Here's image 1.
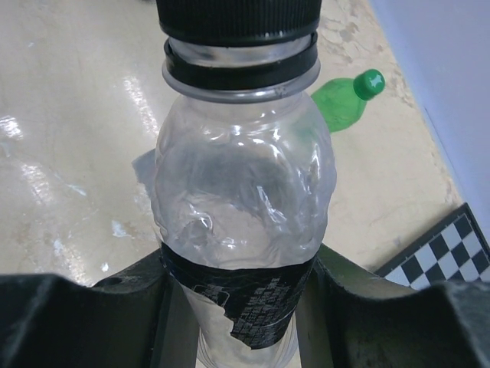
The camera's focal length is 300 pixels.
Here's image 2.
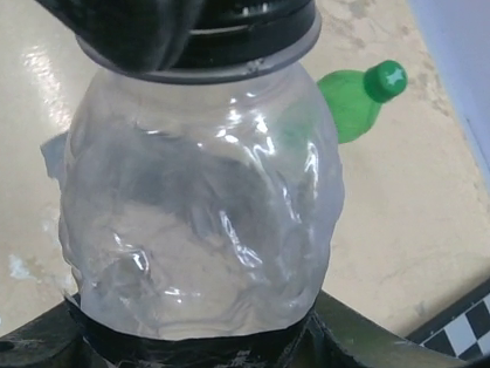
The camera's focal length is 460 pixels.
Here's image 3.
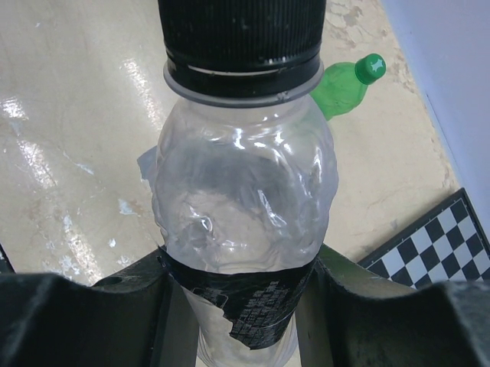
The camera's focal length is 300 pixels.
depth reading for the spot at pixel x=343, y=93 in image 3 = 378 mm.
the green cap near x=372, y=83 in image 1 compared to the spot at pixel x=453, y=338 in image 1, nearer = The spot at pixel x=453, y=338 in image 1.
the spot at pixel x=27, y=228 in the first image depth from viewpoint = 349 mm.
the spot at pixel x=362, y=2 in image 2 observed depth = 606 mm.
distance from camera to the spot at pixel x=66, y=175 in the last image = 376 mm.
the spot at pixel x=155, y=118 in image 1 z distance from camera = 411 mm.
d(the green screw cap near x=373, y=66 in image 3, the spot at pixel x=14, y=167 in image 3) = 439 mm.
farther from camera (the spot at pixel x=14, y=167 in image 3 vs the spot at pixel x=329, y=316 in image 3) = The spot at pixel x=14, y=167 in image 3.
